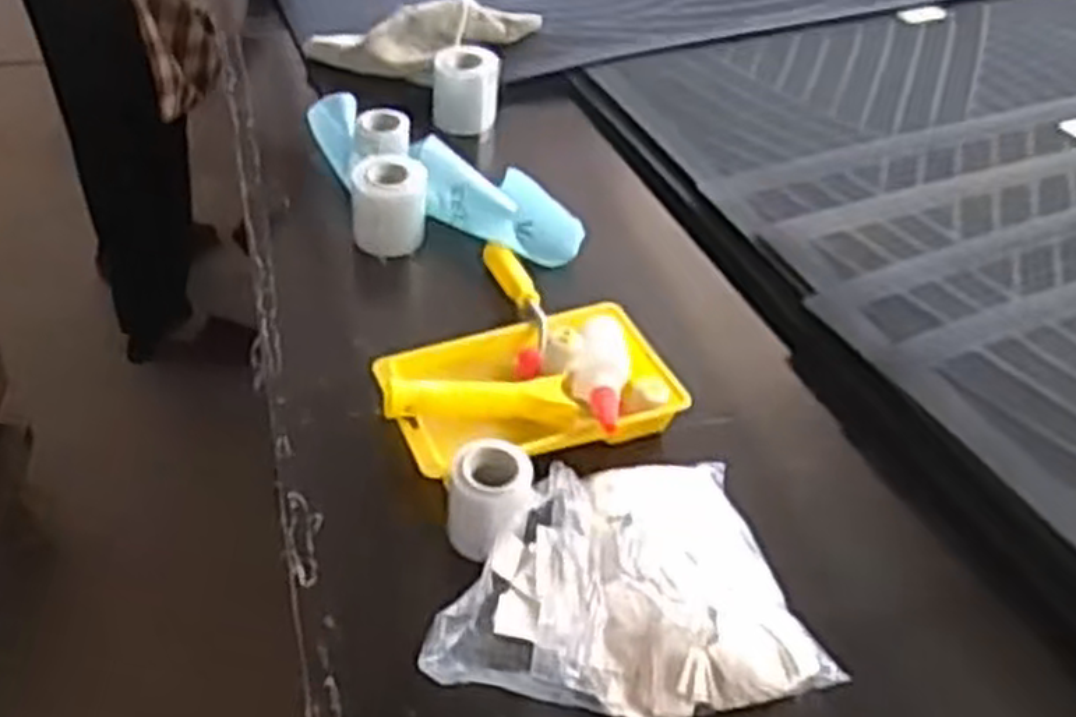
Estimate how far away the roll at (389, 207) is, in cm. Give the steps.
Endpoints: (390, 154), (390, 260)
Physical size ≈ 9.4 cm
Apparent size = 260 − 154 = 106 px
Focal length ≈ 1070 px
Depth = focal length × physical size ÷ apparent size = 1070 × 9.4 ÷ 106 = 94.9 cm
